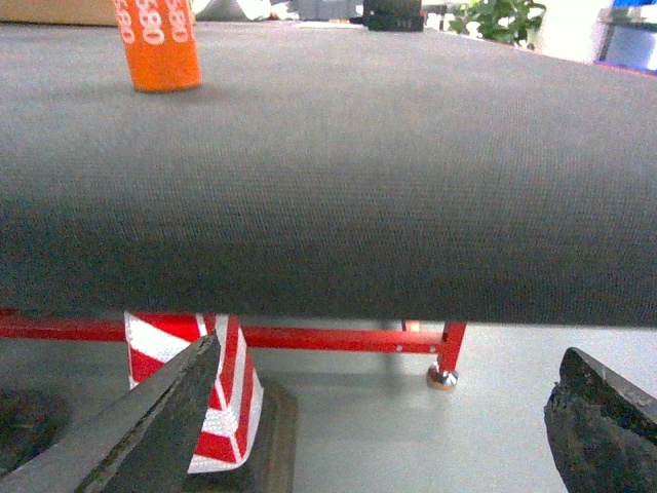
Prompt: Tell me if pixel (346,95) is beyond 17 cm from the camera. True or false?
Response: True.

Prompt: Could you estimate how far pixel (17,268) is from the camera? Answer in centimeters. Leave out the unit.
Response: 16.7

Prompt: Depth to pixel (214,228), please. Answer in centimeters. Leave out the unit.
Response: 16.7

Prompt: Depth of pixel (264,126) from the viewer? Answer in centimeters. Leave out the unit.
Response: 21.4

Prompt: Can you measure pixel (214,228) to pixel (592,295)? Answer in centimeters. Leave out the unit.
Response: 15.8

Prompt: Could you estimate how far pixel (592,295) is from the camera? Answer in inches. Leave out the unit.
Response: 6.7

